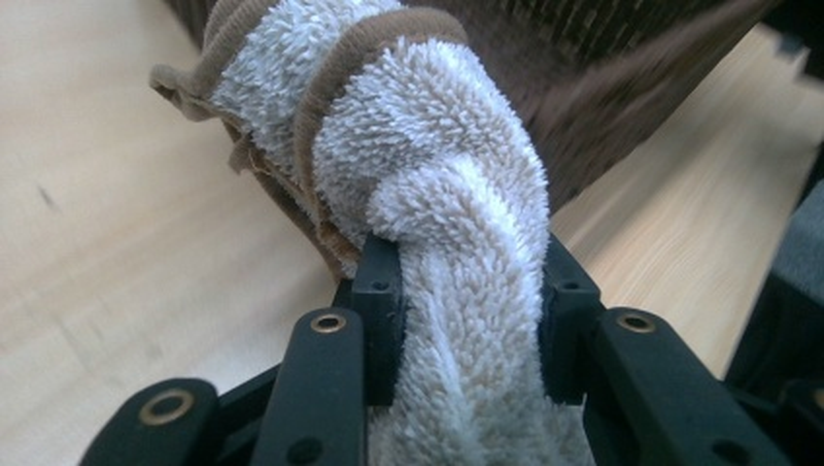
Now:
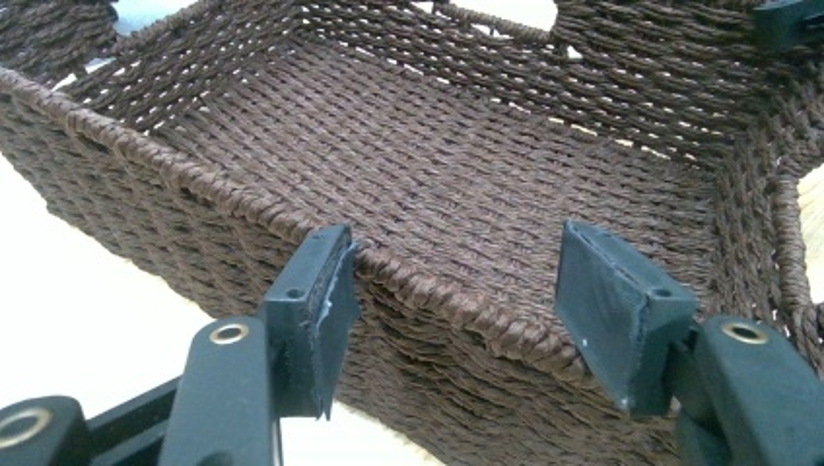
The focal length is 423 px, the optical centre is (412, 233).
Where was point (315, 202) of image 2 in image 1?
hidden
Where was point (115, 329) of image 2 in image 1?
[118, 117]
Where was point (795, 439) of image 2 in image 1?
on the gripper
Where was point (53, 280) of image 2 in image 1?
[43, 77]
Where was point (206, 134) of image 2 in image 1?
out of view
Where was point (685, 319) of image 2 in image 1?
on the gripper
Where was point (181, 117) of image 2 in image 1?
out of view
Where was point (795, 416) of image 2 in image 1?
on the gripper
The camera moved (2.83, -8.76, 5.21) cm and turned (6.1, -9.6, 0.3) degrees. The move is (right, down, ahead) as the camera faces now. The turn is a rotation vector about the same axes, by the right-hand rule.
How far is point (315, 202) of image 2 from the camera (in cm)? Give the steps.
In image 1: hidden, so can't triangulate
Depth ≈ 27.5 cm
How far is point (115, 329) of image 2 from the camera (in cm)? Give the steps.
In image 1: (118, 117)
Lens distortion: small
Without the rotation = (118, 117) rotated by (-6.1, 9.6, -0.3) degrees = (217, 174)
Disparity in y = 174 - 329 = -155 px
Pixels from centre = 174 - 233 = -59 px
Depth = (focal length × move down - pixels from centre × move ahead) / disparity = (423 × (-8.76) - (-59) × 5.21) / (-155) = (-3705.48 - (-307.39)) / (-155) = -3398.09 / (-155) = 21.9 cm
